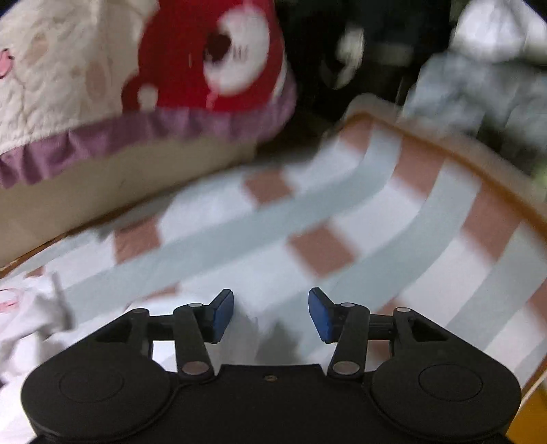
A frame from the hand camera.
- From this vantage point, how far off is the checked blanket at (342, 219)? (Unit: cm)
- 33.7cm
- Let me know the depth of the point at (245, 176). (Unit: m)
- 0.402m
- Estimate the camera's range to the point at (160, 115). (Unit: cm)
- 27.3cm
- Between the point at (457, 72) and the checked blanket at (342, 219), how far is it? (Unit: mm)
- 256mm
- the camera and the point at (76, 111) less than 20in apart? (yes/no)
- yes
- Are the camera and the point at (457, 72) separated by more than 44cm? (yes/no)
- no
